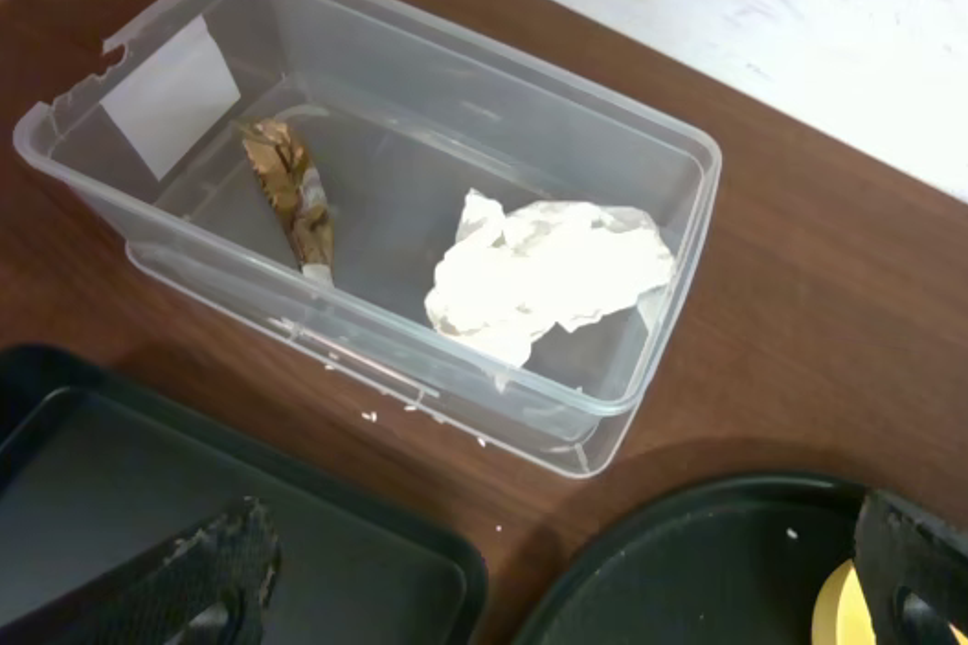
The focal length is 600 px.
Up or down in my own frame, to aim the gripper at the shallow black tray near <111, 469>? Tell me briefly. It's down.
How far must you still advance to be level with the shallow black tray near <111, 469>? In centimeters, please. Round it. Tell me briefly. Approximately 17 cm.
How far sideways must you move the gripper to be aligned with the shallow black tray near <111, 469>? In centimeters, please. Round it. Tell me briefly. Roughly 24 cm to the left.
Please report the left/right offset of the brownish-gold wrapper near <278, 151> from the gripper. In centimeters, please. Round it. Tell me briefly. It comes to 19 cm to the left.
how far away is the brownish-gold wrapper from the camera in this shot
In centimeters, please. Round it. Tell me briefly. The depth is 39 cm.
